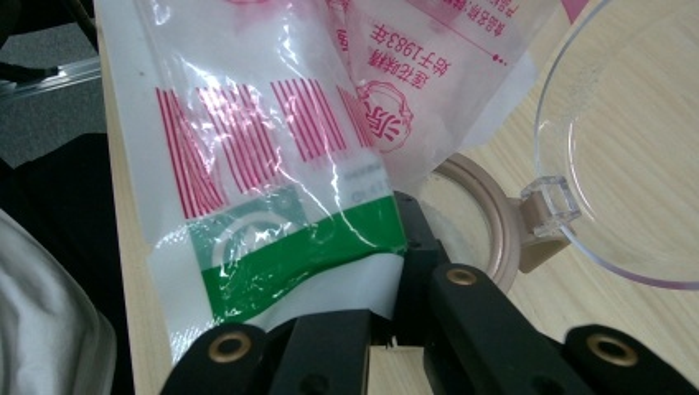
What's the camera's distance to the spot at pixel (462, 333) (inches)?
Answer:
~2.4 in
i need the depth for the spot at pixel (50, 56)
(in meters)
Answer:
~1.290 m
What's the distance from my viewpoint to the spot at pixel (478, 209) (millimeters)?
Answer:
~146 mm
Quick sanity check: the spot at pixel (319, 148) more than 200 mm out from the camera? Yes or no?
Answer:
no
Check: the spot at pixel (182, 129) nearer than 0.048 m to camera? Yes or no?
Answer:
no
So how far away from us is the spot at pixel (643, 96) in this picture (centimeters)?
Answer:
~27.7 cm
